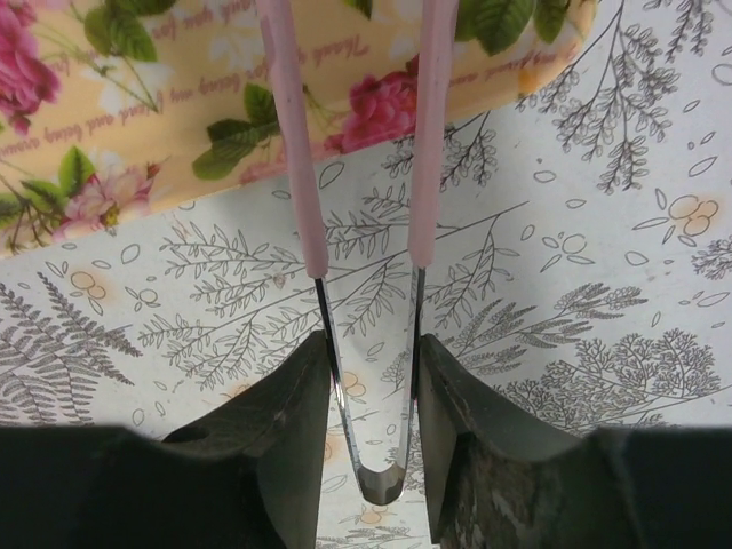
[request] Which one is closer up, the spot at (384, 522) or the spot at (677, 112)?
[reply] The spot at (677, 112).
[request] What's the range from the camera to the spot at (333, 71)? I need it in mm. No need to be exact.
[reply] 140mm.
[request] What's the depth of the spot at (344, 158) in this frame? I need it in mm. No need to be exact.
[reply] 157mm.
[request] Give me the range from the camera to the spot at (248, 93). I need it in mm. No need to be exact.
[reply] 143mm.
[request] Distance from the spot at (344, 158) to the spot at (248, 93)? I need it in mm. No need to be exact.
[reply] 34mm.
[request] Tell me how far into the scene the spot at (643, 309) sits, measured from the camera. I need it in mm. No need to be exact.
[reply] 186mm.
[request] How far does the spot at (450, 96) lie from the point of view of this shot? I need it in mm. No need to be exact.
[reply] 132mm.
